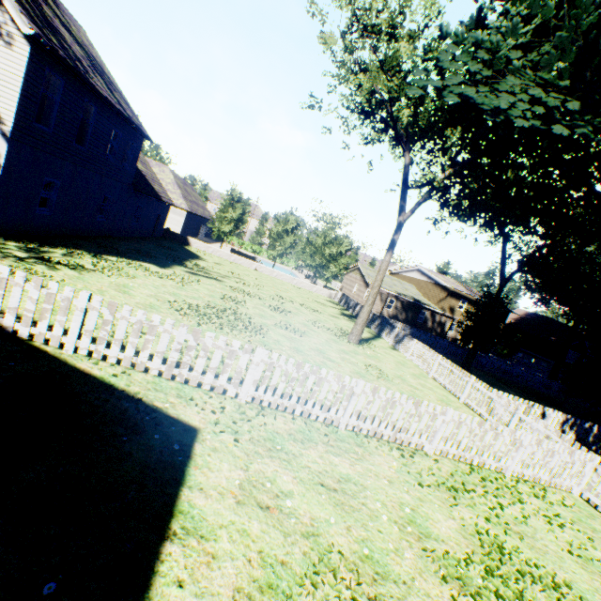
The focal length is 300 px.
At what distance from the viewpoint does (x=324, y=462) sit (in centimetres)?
569

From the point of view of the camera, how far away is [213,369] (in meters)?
6.38

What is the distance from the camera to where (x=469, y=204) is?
1484 centimetres

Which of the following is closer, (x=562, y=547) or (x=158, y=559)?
(x=158, y=559)

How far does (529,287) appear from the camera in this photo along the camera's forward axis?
842 inches

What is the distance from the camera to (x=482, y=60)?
1267 cm

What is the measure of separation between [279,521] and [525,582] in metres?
3.97

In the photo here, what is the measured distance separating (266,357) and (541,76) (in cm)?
1324

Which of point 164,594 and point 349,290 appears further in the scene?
point 349,290

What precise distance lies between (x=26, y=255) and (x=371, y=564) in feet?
43.1

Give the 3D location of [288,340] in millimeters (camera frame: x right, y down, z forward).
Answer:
(-490, 1664, 12531)

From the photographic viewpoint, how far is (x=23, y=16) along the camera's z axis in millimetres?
9422

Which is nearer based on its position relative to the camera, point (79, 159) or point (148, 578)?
point (148, 578)

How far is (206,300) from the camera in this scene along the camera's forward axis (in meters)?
13.5

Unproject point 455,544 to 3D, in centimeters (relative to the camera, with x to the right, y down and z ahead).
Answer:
(256, 401, 495)

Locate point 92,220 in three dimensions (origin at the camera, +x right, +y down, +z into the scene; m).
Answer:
(-11.91, -4.60, 17.20)

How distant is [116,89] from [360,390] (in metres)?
22.1

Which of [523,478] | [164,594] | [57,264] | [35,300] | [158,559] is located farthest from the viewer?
[57,264]

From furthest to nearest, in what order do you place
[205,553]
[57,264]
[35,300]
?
1. [57,264]
2. [35,300]
3. [205,553]

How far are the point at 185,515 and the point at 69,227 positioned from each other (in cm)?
1689

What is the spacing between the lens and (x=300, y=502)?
14.9 feet

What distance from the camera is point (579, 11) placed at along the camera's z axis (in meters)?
8.77

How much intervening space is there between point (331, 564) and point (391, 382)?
30.0 feet
